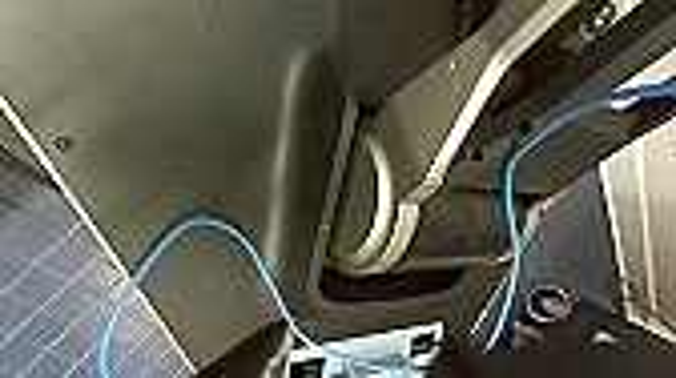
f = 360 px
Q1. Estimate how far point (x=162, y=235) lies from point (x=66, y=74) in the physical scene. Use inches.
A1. 4.5 inches

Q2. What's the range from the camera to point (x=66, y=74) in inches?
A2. 8.3 inches

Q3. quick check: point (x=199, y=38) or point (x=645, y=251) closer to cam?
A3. Point (x=199, y=38)

